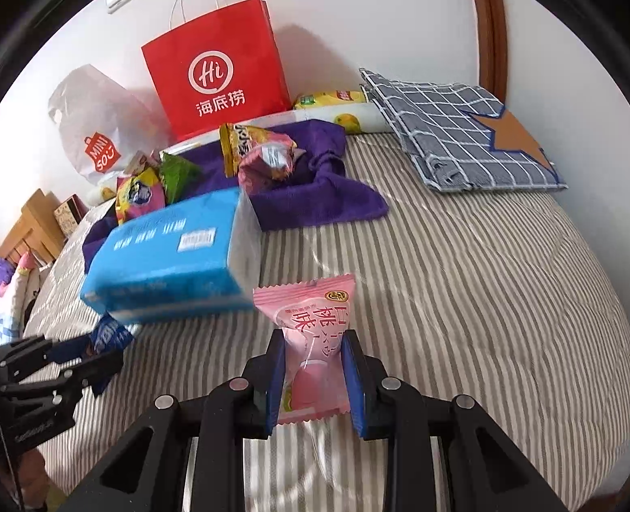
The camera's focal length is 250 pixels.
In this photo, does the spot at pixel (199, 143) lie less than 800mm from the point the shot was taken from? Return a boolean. True
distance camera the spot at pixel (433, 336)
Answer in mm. It's about 139mm away.
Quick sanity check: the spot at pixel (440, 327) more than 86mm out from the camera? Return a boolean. True
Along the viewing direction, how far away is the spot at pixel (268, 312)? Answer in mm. Roughly 114mm from the viewpoint.
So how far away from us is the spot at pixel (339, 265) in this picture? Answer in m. Roughly 0.190m.
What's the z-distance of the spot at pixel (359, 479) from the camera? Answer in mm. 89mm, roughly.
